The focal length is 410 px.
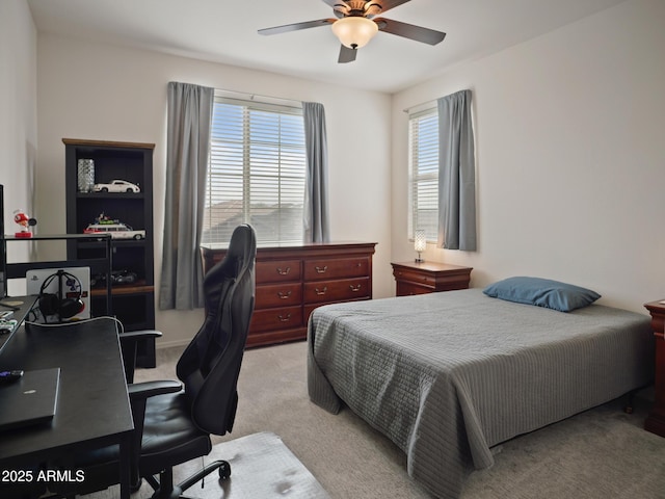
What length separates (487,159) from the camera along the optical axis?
13.1 ft

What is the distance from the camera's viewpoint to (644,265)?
2865 millimetres

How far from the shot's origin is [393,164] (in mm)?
5277

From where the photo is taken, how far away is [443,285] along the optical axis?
4020mm

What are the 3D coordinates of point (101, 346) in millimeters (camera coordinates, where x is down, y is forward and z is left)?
(366, 1553, 871)

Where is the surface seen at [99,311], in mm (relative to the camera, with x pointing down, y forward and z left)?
(519, 3457, 1958)

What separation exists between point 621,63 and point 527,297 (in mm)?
1805

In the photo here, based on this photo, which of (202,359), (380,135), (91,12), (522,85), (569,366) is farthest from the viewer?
(380,135)

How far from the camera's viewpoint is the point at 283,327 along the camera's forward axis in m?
4.05

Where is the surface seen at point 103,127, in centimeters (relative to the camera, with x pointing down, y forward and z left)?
(-109, 369, 205)

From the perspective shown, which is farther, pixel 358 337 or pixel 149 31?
pixel 149 31

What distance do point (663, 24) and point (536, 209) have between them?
1489 millimetres

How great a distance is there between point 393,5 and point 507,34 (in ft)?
5.15

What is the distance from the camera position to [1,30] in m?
2.24

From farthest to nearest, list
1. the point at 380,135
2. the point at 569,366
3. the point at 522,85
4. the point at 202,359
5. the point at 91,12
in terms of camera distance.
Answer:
the point at 380,135 > the point at 522,85 > the point at 91,12 > the point at 569,366 > the point at 202,359

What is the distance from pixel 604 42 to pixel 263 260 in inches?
128

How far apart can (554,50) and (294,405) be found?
3441 mm

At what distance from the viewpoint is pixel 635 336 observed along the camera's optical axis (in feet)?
8.50

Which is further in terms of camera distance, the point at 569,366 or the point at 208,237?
the point at 208,237

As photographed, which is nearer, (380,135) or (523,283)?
(523,283)

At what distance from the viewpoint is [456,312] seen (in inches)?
114

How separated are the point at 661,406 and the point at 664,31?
238 centimetres

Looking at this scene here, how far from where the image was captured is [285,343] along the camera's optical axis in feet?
13.3
